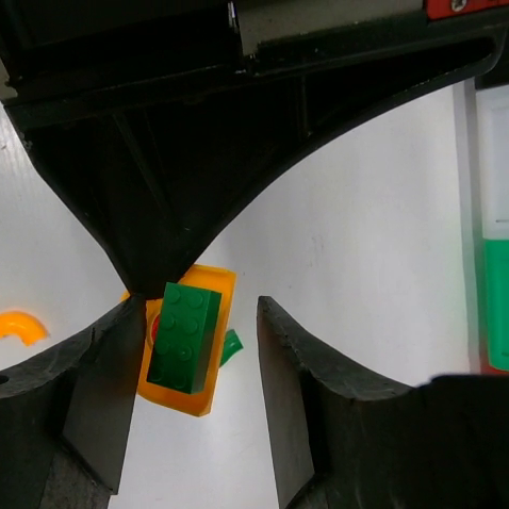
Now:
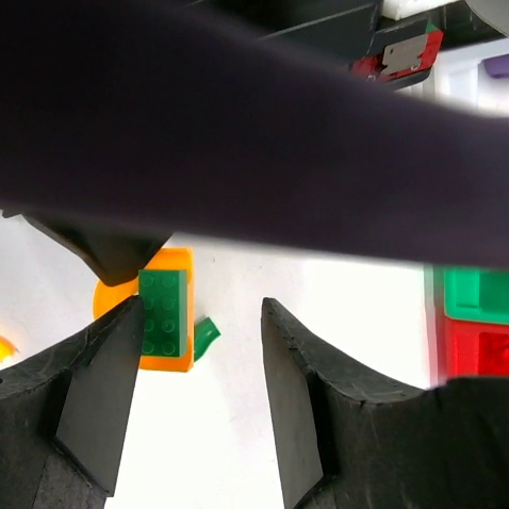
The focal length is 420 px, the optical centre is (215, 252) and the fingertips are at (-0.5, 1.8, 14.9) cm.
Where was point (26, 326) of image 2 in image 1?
[60, 311]
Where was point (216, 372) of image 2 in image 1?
[237, 390]
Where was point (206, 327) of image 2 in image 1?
[229, 338]
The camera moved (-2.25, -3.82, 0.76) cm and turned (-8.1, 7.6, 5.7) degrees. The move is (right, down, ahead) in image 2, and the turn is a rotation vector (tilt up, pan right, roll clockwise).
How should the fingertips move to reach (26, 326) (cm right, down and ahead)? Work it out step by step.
Match in image 1: (60, 311)
Lens distortion: small
Corrected for the turn = (60, 311) rotated by (8.1, -7.6, -5.7) degrees = (0, 272)
Shift in y = 272 - 326 = -54 px
Pixels from centre = 272 - 252 = 20 px
Depth = (focal length * move down - pixels from centre * move ahead) / shift = (420 * (-3.82) - 20 * 0.76) / (-54) = (-1604.4 - 15.2) / (-54) = -1619.6 / (-54) = 30.0 cm
Right of the camera = (x - centre x) * depth / focal length = (26 - 215) * 30.0 / 420 = -13.5 cm
Down from the camera = (y - centre y) * depth / focal length = (326 - 252) * 30.0 / 420 = 5.3 cm
From the fingertips = (right, down, depth) - fingertips = (-13.5, 5.3, 30.0) - (-0.5, 1.8, 14.9) = (-13.0, 3.5, 15.1) cm
Would the fingertips close on that exact spot? no
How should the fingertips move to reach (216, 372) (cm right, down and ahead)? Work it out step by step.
Match in image 1: (237, 390)
Lens distortion: small
Corrected for the turn = (237, 390) rotated by (8.1, -7.6, -5.7) degrees = (192, 327)
Shift in y = 327 - 372 = -45 px
Pixels from centre = 327 - 252 = 75 px
Depth = (focal length * move down - pixels from centre * move ahead) / shift = (420 * (-3.82) - 75 * 0.76) / (-45) = (-1604.4 - 57) / (-45) = -1661.4 / (-45) = 36.9 cm
Right of the camera = (x - centre x) * depth / focal length = (216 - 215) * 36.9 / 420 = 0.1 cm
Down from the camera = (y - centre y) * depth / focal length = (372 - 252) * 36.9 / 420 = 10.5 cm
From the fingertips = (right, down, depth) - fingertips = (0.1, 10.5, 36.9) - (-0.5, 1.8, 14.9) = (0.6, 8.7, 22.0) cm
Would the fingertips close on that exact spot? no
